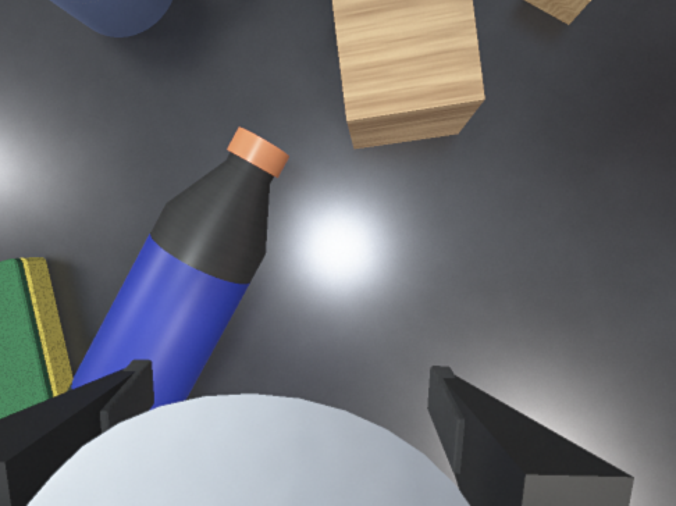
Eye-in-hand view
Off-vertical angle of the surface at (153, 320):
83 degrees
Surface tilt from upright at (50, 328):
0 degrees
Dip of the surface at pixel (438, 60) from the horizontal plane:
0 degrees
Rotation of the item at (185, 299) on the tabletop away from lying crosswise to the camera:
61 degrees
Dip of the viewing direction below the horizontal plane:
84 degrees
